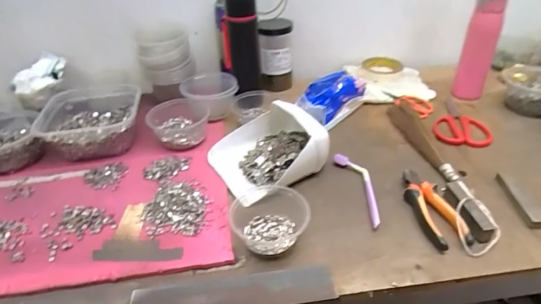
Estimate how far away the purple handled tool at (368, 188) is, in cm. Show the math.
Edges: (335, 154), (377, 227)
Physical size across the line of sight ≈ 13.6 cm
Size in the image = √((377 − 335)² + (227 − 154)²) = 84 px
Focal length ≈ 370 px
Depth = focal length × physical size ÷ size in the image = 370 × 13.6 ÷ 84 = 59.9 cm
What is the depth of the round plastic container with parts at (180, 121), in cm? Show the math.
Edges: (145, 120), (208, 120)
Physical size across the line of sight ≈ 12.1 cm
Size in the image = 208 − 145 = 63 px
Depth = focal length × physical size ÷ size in the image = 370 × 12.1 ÷ 63 = 71.1 cm
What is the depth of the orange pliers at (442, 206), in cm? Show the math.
Edges: (406, 169), (468, 245)
Physical size across the line of sight ≈ 14.6 cm
Size in the image = √((468 − 406)² + (245 − 169)²) = 98 px
Depth = focal length × physical size ÷ size in the image = 370 × 14.6 ÷ 98 = 55.1 cm
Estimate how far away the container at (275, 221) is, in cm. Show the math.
Edges: (229, 219), (310, 219)
Physical size across the line of sight ≈ 11.8 cm
Size in the image = 310 − 229 = 81 px
Depth = focal length × physical size ÷ size in the image = 370 × 11.8 ÷ 81 = 53.9 cm
